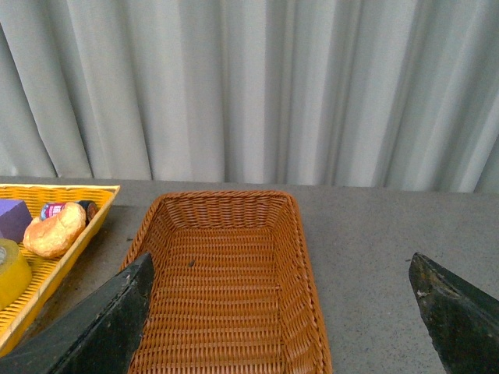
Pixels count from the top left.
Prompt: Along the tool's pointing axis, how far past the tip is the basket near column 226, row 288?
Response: About 8.9 in.

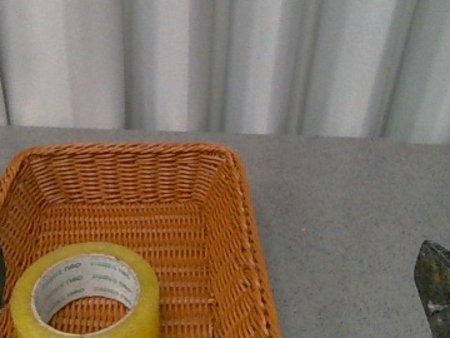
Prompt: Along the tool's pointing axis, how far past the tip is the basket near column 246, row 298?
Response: About 7.7 in.

